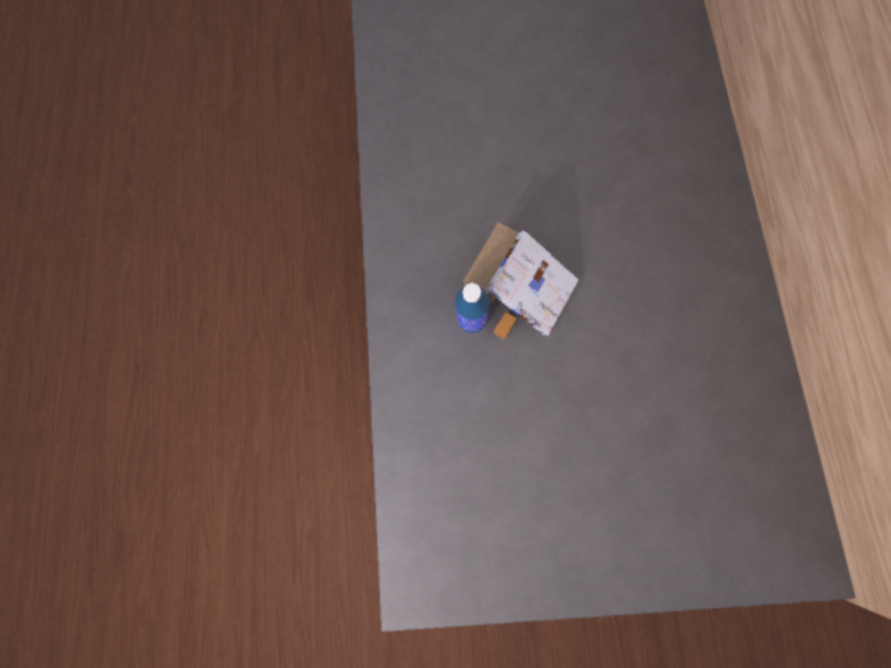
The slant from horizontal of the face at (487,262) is 0 deg.
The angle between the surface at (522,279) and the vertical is 55 deg.
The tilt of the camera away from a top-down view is 13 deg.
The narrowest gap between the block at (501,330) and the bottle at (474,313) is 23 mm.
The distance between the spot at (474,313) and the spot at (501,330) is 110 mm.
